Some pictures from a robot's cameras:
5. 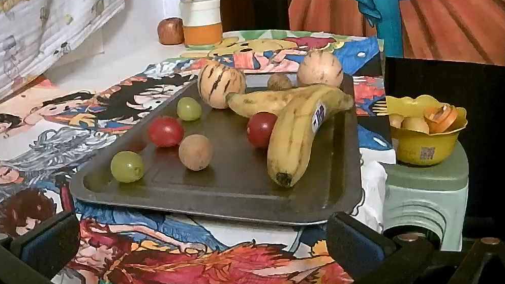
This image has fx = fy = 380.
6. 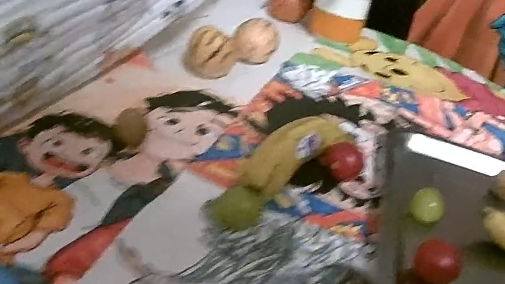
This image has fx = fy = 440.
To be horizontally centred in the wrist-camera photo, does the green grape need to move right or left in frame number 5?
Right

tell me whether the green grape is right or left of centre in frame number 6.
Right

